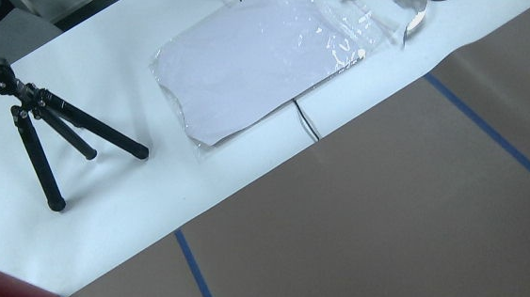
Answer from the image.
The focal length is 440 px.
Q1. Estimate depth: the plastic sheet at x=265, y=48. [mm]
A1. 842

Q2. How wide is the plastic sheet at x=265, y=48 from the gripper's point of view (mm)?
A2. 379

